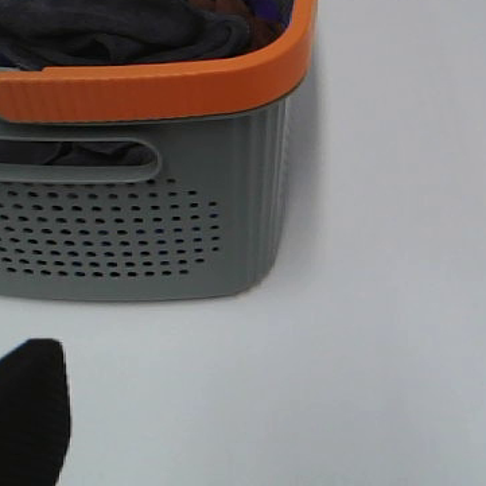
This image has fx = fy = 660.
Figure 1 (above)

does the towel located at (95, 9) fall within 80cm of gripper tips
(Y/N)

Y.

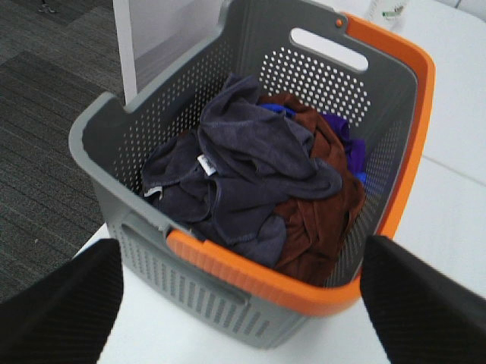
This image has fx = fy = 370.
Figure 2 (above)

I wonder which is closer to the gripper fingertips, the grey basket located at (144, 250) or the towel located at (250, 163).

The grey basket.

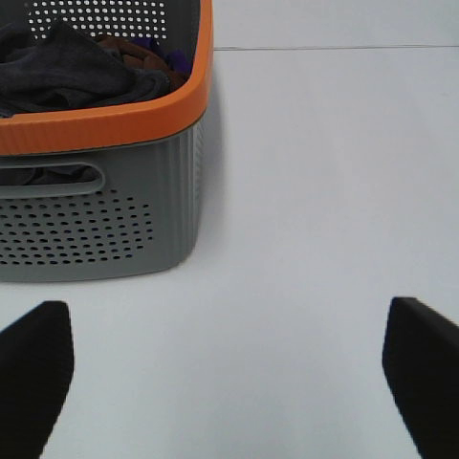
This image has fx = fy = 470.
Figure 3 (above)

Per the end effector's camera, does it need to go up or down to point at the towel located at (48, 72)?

Up.

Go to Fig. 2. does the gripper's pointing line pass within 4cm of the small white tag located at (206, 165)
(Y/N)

N.

